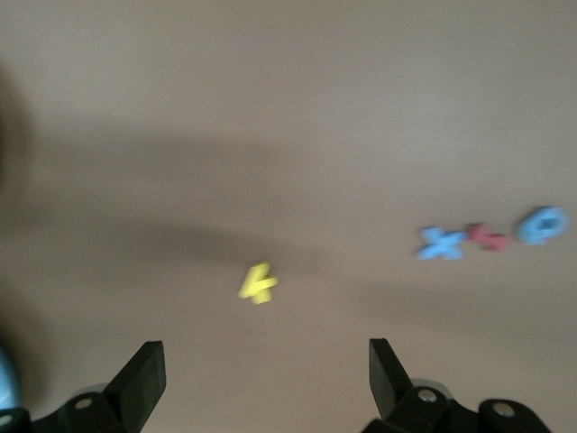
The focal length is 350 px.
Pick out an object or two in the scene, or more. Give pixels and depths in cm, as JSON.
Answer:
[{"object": "yellow letter", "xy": [259, 283], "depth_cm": 31.5}, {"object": "round blue letter", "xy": [544, 225], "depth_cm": 30.0}, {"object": "red letter", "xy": [489, 238], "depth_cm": 30.5}]

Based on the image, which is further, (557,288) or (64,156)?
(557,288)

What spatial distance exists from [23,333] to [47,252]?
9.2cm

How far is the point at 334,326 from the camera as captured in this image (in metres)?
0.331

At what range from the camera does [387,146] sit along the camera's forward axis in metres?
0.292

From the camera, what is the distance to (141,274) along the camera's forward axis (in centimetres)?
32.2

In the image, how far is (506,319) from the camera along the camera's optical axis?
32.7 centimetres

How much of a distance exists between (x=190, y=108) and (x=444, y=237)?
0.794 ft

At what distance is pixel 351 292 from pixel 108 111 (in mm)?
263

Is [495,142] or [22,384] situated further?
[22,384]

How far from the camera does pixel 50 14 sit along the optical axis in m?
0.272

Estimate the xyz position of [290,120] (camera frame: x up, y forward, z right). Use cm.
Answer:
(8.0, 28.8, 0.0)

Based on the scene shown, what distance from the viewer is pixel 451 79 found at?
0.279 meters

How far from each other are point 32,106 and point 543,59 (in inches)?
16.44

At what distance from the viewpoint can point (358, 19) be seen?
26.9 cm

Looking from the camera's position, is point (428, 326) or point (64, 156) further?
point (428, 326)

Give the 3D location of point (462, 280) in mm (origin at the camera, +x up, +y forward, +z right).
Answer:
(-58, 318, 158)

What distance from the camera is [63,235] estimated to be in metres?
0.315
